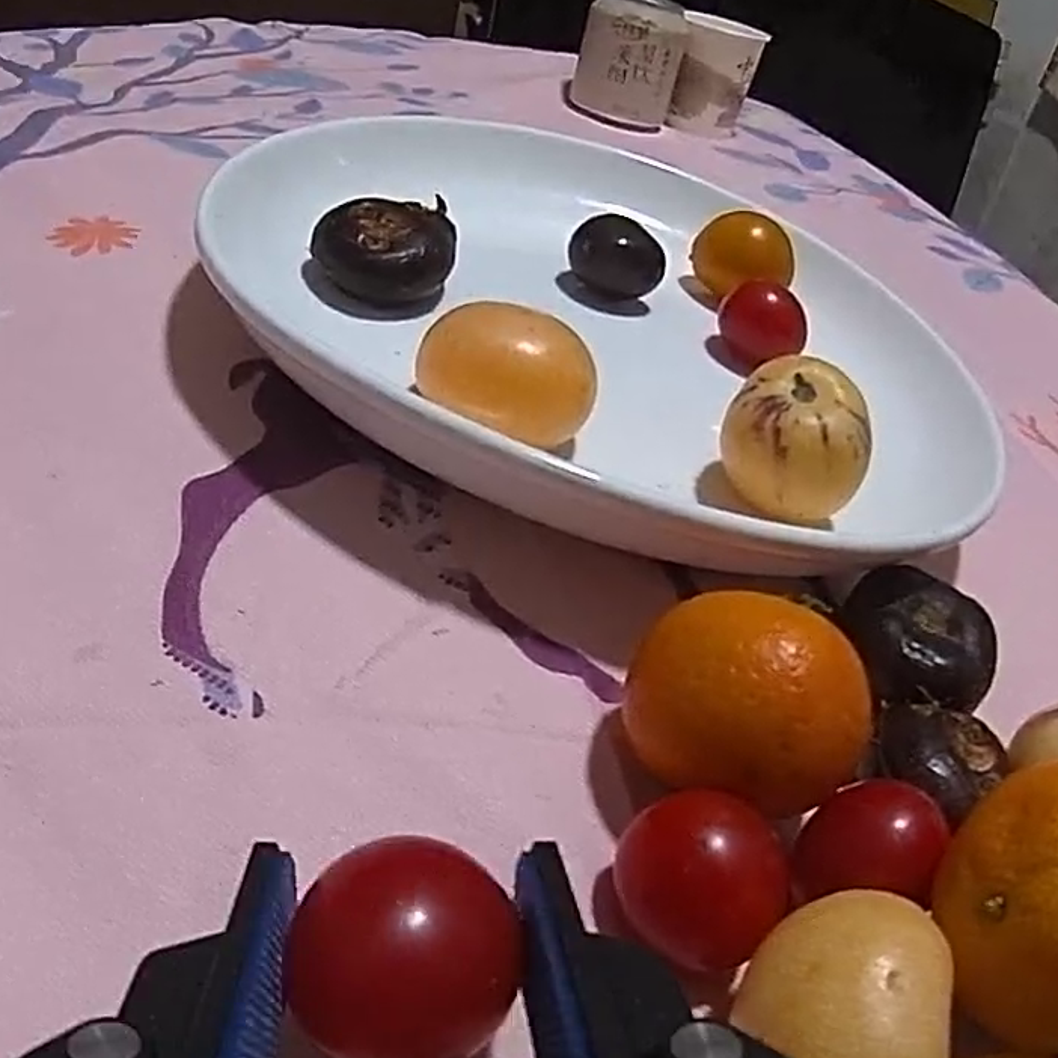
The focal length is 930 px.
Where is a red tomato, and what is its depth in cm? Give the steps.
Position in the image: (401, 968)
Opposite edges: (306, 893), (500, 1023)
Span in the image = √((500 - 306)² + (1023 - 893)²) = 234 px
Actual span ≈ 2.9 cm
Distance from the camera = focal length · actual span / span in the image = 930 · 2.9 / 234 = 11.5 cm
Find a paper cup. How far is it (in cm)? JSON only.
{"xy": [719, 64], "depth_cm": 50.2}
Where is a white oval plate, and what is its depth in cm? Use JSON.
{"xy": [267, 186], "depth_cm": 26.9}
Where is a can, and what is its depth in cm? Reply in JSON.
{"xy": [636, 36], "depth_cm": 47.3}
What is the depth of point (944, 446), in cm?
25.3
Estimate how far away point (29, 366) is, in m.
0.23
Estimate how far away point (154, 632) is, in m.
0.18
